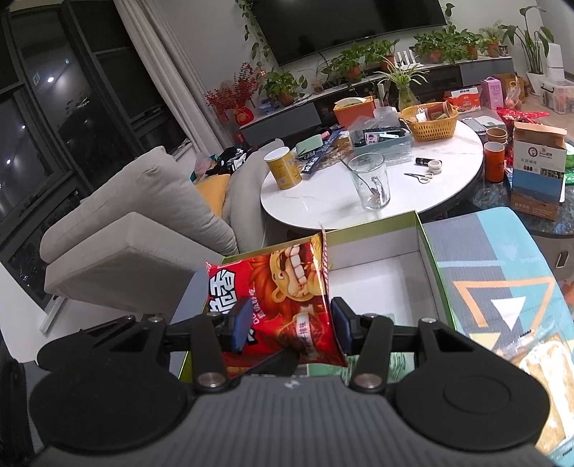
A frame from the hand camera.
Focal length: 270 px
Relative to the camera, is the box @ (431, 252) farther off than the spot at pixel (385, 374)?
yes
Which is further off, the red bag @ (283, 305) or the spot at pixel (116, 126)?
spot at pixel (116, 126)
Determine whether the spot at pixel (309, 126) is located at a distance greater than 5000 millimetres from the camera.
no
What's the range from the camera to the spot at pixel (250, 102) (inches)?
84.2
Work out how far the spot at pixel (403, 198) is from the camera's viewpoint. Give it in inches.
22.9
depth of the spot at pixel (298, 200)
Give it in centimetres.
76.7
